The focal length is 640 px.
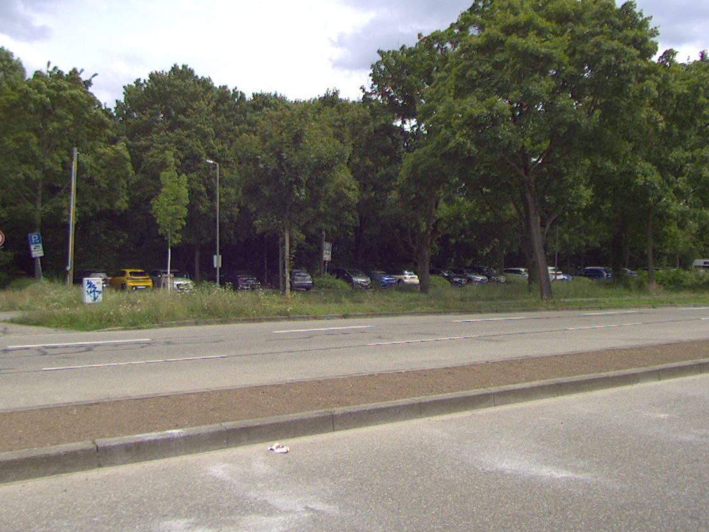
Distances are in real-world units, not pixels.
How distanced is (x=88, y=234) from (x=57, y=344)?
3135 cm

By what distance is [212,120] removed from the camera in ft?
136

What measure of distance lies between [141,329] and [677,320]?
42.9 ft

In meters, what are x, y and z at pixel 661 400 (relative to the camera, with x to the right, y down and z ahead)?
(3.19, 1.36, 7.17)

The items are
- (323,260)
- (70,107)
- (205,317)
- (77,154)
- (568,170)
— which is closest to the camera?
(205,317)

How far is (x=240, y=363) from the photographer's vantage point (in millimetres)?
9090

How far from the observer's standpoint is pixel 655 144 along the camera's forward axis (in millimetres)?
37847

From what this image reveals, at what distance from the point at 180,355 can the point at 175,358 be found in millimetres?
527

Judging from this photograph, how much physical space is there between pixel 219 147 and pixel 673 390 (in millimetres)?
36708

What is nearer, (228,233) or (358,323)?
(358,323)

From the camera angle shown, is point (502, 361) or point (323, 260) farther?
point (323, 260)

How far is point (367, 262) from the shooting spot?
5623cm

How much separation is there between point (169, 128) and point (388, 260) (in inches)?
884

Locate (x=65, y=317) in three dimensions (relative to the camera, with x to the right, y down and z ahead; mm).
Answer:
(-7769, 1328, 16367)

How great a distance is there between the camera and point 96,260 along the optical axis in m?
40.9

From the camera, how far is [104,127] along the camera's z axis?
37499 millimetres

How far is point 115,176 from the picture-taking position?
124 feet

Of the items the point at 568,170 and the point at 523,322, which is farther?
the point at 568,170

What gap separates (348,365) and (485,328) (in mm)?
6463

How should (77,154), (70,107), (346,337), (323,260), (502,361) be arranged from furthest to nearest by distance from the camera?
(323,260)
(70,107)
(77,154)
(346,337)
(502,361)

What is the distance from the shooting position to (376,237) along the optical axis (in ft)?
180

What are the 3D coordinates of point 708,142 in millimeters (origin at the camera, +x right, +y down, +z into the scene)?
(18661, -6367, 36403)

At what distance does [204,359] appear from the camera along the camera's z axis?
9.36m
